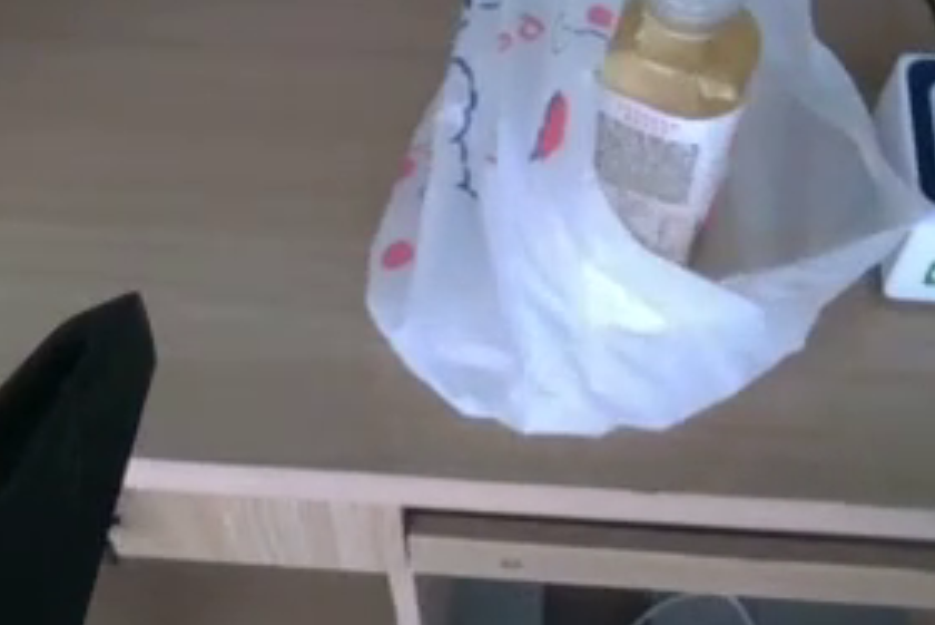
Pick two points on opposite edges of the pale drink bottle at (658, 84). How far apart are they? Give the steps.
Physical size: about 6.1 cm
Endpoints: (601, 65), (743, 113)
Size in pixels = sqrt((743 - 601)^2 + (113 - 65)^2) = 150 px
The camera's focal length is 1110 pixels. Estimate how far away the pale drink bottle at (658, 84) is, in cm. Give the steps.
Distance from the camera = focal length * physical size / size in pixels = 1110 * 6.1 / 150 = 45.1 cm
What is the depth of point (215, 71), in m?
0.64
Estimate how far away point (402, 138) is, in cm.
60.7
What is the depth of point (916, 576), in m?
0.57
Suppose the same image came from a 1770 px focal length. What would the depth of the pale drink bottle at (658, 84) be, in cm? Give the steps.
Distance from the camera = focal length * physical size / size in pixels = 1770 * 6.1 / 150 = 72.0 cm
